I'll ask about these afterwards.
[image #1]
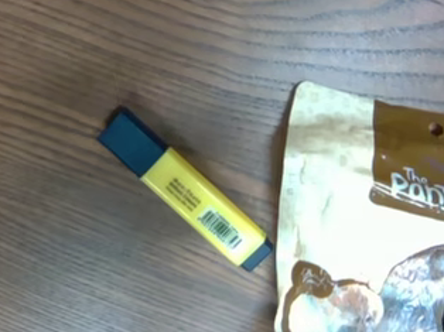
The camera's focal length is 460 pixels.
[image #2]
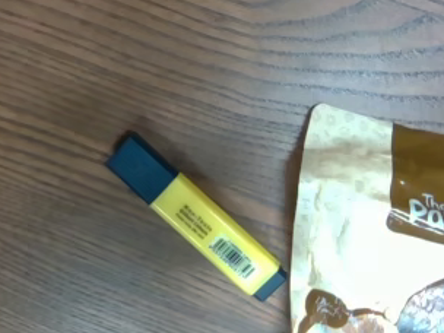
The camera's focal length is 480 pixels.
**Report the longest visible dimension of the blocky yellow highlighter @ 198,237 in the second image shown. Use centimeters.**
11.6 cm.

